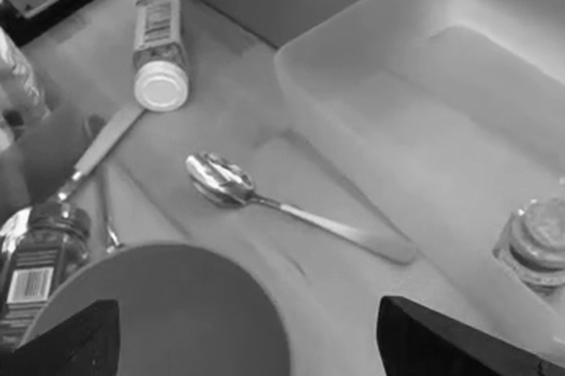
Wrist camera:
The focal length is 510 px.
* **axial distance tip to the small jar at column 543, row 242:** 142 millimeters
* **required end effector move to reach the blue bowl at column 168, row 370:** Left 38 millimeters / down 131 millimeters / forward 169 millimeters
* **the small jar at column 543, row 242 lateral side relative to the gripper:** Right
